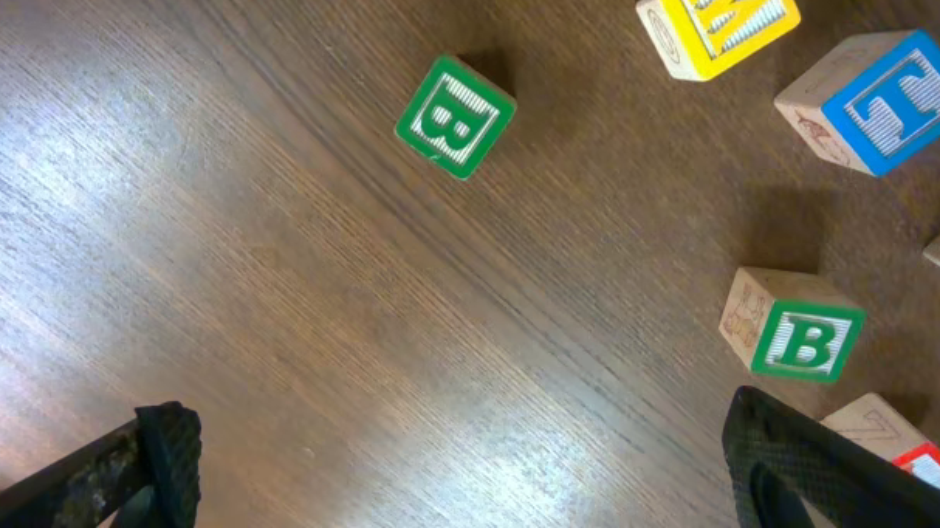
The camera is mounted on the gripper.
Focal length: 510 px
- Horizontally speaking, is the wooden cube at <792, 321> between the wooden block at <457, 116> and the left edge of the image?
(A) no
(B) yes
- (A) no
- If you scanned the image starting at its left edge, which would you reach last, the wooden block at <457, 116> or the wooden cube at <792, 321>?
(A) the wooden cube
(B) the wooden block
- (A) the wooden cube
